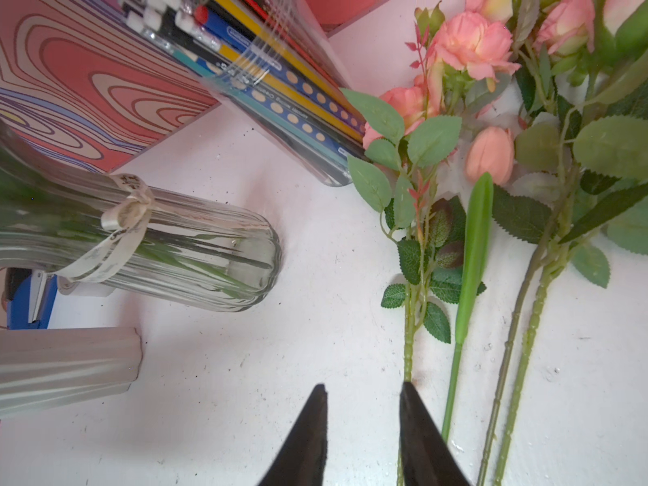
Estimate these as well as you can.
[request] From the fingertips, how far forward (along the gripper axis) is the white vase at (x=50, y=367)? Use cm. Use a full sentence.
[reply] To be level with the white vase at (x=50, y=367), the gripper must still advance 14 centimetres.
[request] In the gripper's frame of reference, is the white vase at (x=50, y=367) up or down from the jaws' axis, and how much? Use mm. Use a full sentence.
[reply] The gripper's vertical error to the white vase at (x=50, y=367), expressed in its own frame, is 157 millimetres down.
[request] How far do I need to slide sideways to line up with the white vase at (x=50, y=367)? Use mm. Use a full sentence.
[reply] Measured left/right from the fingertips, the white vase at (x=50, y=367) sits 344 millimetres left.
